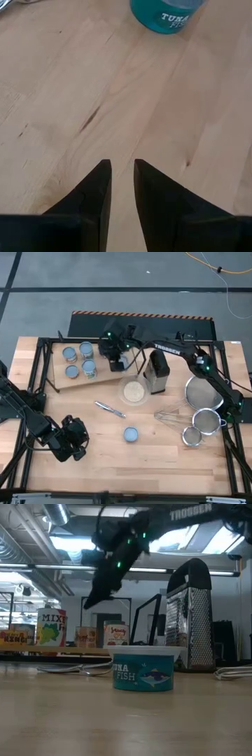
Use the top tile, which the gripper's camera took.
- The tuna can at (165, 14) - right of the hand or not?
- yes
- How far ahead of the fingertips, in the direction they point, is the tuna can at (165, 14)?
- 12.5 centimetres
